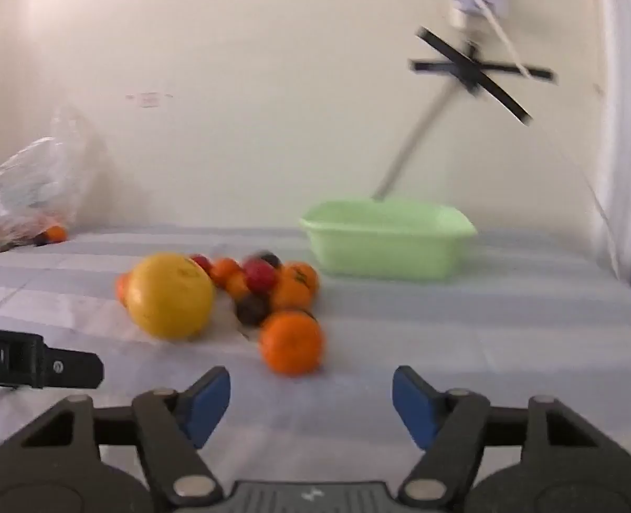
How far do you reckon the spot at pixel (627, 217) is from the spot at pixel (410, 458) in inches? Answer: ~23.5 inches
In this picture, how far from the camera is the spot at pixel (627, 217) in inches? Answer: ~18.9 inches
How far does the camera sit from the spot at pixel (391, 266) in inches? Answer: ~14.3 inches
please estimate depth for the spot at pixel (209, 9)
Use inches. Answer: ~20.2 inches
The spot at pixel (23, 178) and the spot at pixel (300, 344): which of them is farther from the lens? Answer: The spot at pixel (23, 178)
